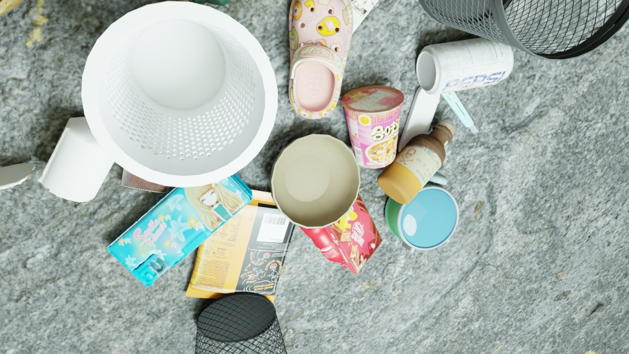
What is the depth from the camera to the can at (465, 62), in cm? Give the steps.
Opposite edges: (416, 72), (514, 57)
Physical size across the view ≈ 16.0 cm
Size in the image = √((514 - 416)² + (72 - 57)²) = 99 px
Focal length ≈ 450 px
Depth = focal length · physical size / size in the image = 450 · 16.0 / 99 = 72.7 cm
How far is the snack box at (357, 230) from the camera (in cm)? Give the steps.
Opposite edges: (359, 195), (356, 273)
Physical size across the view ≈ 14.0 cm
Size in the image = √((359 - 356)² + (273 - 195)²) = 78 px
Depth = focal length · physical size / size in the image = 450 · 14.0 / 78 = 80.8 cm
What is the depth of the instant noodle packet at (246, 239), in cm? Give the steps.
Opposite edges: (257, 190), (228, 293)
Physical size across the view ≈ 18.4 cm
Size in the image = √((257 - 228)² + (293 - 190)²) = 107 px
Depth = focal length · physical size / size in the image = 450 · 18.4 / 107 = 77.4 cm
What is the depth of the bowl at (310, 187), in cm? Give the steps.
Opposite edges: (314, 134), (314, 228)
Physical size across the view ≈ 15.4 cm
Size in the image = 228 - 134 = 94 px
Depth = focal length · physical size / size in the image = 450 · 15.4 / 94 = 73.7 cm
